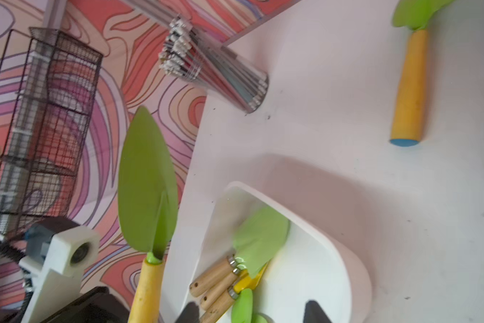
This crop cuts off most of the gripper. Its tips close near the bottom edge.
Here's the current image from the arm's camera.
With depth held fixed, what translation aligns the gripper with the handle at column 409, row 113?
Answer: 150mm right; 36mm up
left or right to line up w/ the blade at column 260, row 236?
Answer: Right
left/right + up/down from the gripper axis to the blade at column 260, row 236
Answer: 13mm right; 148mm down
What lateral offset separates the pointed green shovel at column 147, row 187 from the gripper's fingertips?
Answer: 82mm left
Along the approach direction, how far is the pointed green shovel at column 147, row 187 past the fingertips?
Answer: 105mm
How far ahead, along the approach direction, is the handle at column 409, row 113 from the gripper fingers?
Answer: 170mm
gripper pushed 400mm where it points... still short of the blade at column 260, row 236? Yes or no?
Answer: No
